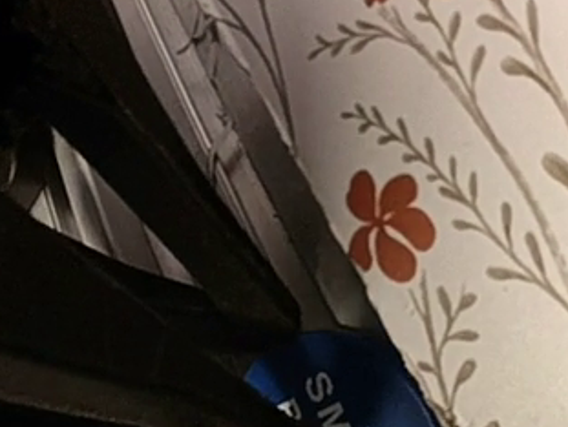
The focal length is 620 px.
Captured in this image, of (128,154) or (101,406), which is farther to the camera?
(128,154)

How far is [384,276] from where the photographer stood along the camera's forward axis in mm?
82

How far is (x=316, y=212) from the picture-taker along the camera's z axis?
0.381 feet

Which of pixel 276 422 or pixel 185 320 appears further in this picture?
pixel 185 320

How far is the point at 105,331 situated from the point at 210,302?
51 millimetres

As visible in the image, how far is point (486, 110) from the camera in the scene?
0.07m

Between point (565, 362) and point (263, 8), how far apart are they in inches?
2.76

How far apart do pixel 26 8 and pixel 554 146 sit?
68mm

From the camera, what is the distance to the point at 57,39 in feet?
0.25

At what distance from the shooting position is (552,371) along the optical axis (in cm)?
6.6

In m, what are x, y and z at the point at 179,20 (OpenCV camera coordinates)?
(-0.025, -0.046, 0.143)

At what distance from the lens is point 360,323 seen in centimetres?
10.8

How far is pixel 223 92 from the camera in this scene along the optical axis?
13.3cm

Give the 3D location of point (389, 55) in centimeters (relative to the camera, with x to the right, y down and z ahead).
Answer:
(1.4, -2.1, 8.2)

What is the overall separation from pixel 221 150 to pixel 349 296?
0.04 meters

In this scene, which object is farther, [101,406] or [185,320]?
[185,320]

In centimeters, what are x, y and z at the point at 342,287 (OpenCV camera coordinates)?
(1.0, 1.3, 11.1)

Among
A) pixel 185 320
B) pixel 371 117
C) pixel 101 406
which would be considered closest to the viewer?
pixel 101 406

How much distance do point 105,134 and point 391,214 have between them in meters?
0.04

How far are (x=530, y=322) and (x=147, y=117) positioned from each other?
0.06 m

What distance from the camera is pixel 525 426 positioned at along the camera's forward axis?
68 mm

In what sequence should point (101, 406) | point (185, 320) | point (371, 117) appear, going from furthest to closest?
1. point (185, 320)
2. point (371, 117)
3. point (101, 406)

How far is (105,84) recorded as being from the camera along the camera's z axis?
0.08 m
